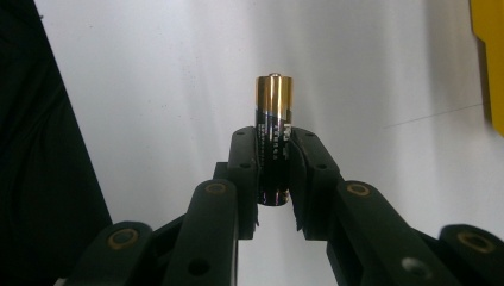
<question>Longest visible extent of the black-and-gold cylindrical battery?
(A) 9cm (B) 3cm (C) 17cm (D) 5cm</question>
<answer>(D)</answer>
